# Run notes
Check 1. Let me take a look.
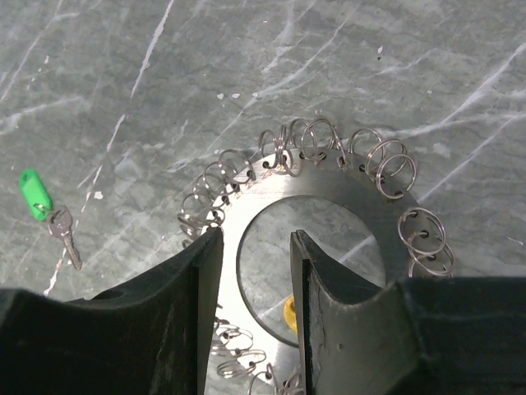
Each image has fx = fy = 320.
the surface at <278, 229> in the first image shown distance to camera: 19.0 centimeters.
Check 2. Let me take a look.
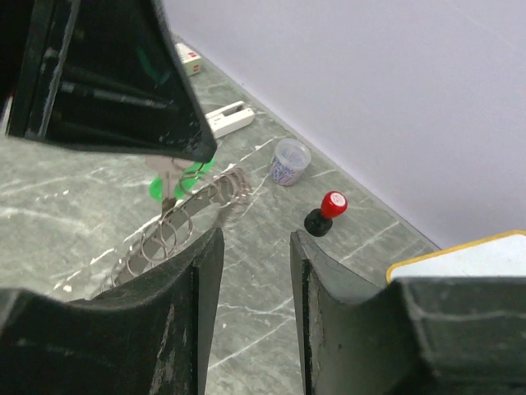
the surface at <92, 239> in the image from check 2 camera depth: 38.8 centimeters.
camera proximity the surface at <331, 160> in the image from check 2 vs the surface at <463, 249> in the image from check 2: The surface at <463, 249> in the image from check 2.
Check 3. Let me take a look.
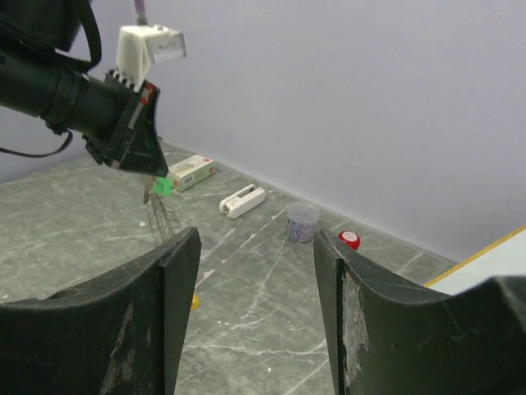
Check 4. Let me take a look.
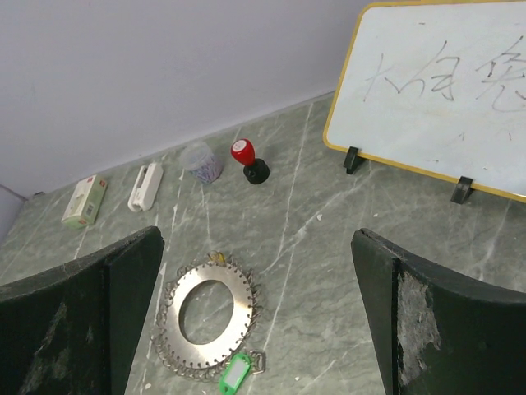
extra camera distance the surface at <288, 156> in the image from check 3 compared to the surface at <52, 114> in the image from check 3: 44.2 centimeters.
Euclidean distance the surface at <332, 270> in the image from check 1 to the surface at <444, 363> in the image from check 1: 6.2 centimeters.
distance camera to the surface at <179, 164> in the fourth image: 66.3 centimeters.
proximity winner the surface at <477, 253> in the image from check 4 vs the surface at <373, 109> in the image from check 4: The surface at <477, 253> in the image from check 4.
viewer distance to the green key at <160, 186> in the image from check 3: 42.8 centimeters.
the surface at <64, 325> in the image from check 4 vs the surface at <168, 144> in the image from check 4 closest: The surface at <64, 325> in the image from check 4.
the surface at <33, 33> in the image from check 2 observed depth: 9.1 centimeters.
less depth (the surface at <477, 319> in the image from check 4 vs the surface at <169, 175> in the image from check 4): The surface at <477, 319> in the image from check 4.
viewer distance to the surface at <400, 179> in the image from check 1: 16.6 centimeters.
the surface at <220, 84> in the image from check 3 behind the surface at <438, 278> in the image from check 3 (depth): 25.9 centimeters.
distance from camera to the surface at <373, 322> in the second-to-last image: 6.5 centimeters.
